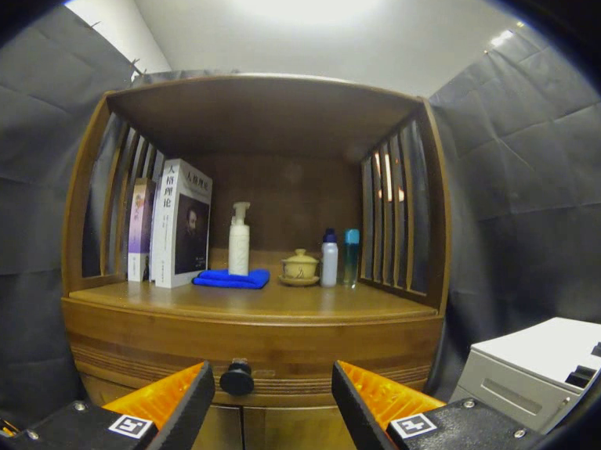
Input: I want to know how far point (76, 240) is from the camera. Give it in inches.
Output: 10.6 inches
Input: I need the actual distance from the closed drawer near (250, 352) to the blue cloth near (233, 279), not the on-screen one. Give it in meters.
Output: 0.238 meters
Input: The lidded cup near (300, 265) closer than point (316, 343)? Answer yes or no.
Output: no
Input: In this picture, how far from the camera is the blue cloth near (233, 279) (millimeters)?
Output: 472 millimeters
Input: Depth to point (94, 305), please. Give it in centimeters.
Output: 23.4 centimeters
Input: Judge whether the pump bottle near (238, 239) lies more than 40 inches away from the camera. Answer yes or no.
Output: no
